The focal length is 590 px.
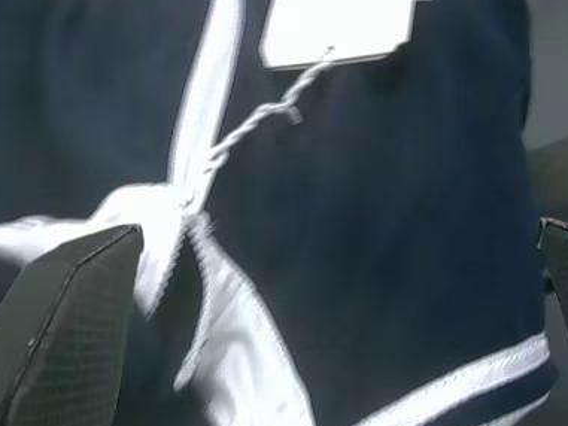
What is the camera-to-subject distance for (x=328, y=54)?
9.12 inches

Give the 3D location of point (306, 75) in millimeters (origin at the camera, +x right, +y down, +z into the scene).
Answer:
(9, -54, 229)

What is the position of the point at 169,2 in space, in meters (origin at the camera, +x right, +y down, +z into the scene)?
(-0.051, -0.094, 0.257)

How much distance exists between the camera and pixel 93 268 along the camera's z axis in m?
0.079

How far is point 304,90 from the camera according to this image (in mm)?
227

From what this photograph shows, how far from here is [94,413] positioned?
0.251 ft

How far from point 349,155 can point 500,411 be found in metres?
0.099

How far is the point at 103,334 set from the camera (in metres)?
0.081

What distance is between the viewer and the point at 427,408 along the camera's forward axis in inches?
7.17

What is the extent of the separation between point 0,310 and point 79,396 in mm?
14

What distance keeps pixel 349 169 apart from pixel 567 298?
124 mm

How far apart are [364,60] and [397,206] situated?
0.208 ft

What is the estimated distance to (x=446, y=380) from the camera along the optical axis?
18.6 cm

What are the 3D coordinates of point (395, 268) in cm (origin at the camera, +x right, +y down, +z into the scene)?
(3.8, 1.9, 20.1)

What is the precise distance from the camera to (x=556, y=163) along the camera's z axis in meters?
0.443

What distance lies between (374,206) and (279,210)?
3.3 cm

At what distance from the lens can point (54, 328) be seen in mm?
66

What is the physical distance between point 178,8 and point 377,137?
10.9 centimetres
